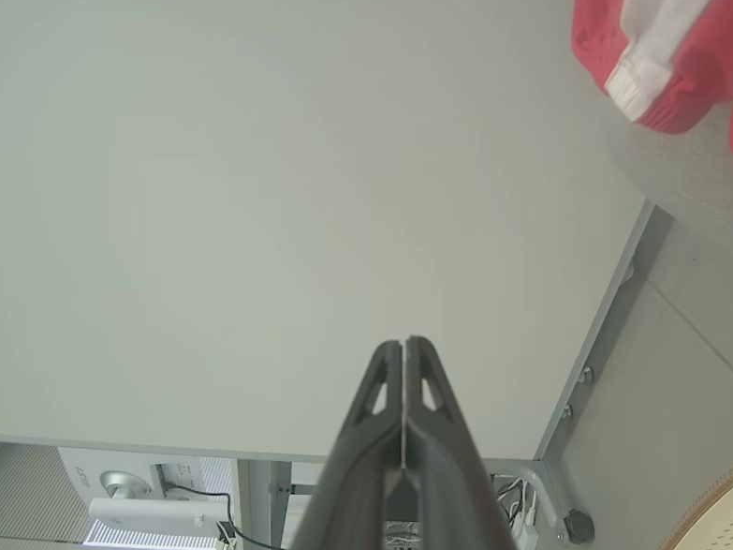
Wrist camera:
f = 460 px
Q: If you measured from the camera, would the spot at 684,143 or the spot at 14,436 be closer?
A) the spot at 14,436
B) the spot at 684,143
A: B
Q: Which is more close to camera, the spot at 199,470 or the spot at 367,38?
A) the spot at 199,470
B) the spot at 367,38
A: B
Q: The spot at 316,161 — depth?
A) 1.102 m
B) 0.704 m
A: B
Q: Does the gap between the lens and the spot at 646,207 exceed 0.3 m?
A) Yes
B) No
A: A
Q: What's the camera depth reading for the spot at 55,393?
A) 1.480 m
B) 0.901 m
C) 2.430 m
A: B
Q: Give an estimate of the distance between the spot at 14,436 and the spot at 684,143.
A) 0.777 m
B) 1.205 m
C) 0.501 m
A: B
Q: What's the 3D distance the spot at 646,207 to the spot at 55,393?
A) 2.251 m
B) 1.119 m
C) 4.526 m
A: B
